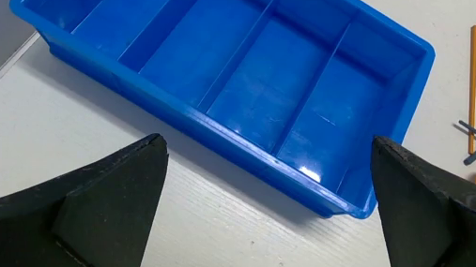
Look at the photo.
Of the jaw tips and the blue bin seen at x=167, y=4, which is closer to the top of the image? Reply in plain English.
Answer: The blue bin seen at x=167, y=4 is nearer the top of the image than the jaw tips.
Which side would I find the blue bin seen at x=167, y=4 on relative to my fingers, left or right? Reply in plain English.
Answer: To bring the tool in line with the blue bin, nudge it left.
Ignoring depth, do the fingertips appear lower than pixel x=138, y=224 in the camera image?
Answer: No.
